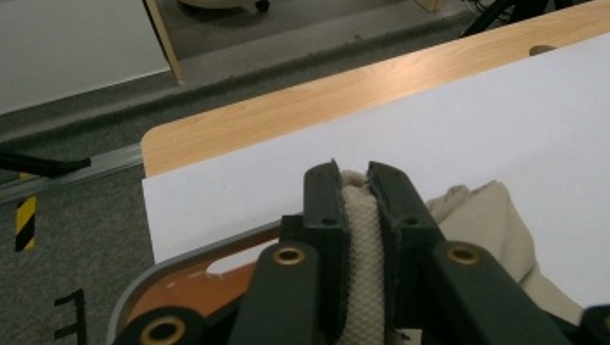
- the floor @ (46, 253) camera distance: 1026 mm
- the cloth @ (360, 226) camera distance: 92 mm
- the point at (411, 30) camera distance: 1611 mm
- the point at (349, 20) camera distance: 1676 mm
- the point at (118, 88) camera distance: 1360 mm
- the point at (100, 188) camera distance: 1155 mm
